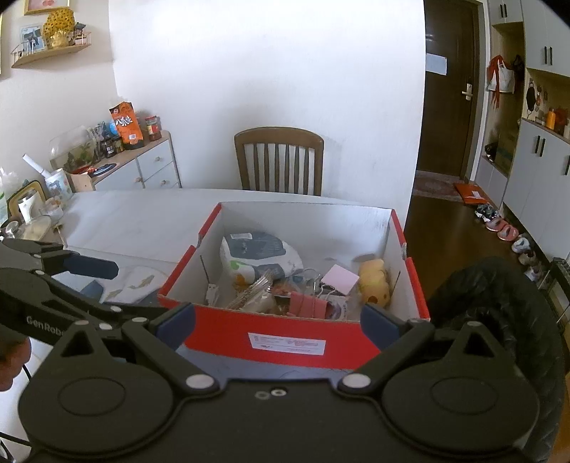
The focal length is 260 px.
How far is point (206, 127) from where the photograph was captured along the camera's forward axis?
48.37 inches

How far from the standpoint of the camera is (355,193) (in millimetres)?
1285

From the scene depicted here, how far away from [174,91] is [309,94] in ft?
2.254

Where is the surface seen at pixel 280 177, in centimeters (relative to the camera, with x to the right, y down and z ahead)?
(0.9, -33.3, 130.0)

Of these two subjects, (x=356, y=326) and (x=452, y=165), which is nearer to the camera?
(x=356, y=326)

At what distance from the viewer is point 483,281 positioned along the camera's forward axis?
404mm

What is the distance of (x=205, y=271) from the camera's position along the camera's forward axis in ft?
1.207

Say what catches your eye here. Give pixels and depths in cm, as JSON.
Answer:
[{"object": "black bin bag", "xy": [499, 303], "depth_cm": 34.4}, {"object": "pink note", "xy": [340, 278], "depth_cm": 35.3}, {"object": "pink binder clip", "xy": [308, 305], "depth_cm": 30.2}, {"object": "blue-and-white packet", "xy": [257, 249], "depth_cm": 38.5}, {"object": "wooden chair", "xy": [279, 136], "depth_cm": 114.5}, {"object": "yellow toy", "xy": [372, 281], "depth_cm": 34.1}]

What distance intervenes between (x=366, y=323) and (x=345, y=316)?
0.647ft

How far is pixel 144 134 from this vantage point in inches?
46.71

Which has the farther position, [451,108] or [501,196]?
[451,108]

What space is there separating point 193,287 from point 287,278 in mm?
137

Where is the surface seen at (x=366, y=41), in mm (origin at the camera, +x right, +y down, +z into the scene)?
(366, -854, 829)

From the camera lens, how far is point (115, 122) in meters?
1.078

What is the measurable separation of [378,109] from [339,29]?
0.403 metres

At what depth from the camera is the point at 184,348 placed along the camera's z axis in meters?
0.322

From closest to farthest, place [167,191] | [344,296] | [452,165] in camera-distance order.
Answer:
[344,296] < [167,191] < [452,165]

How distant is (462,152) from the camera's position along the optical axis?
7.485 feet
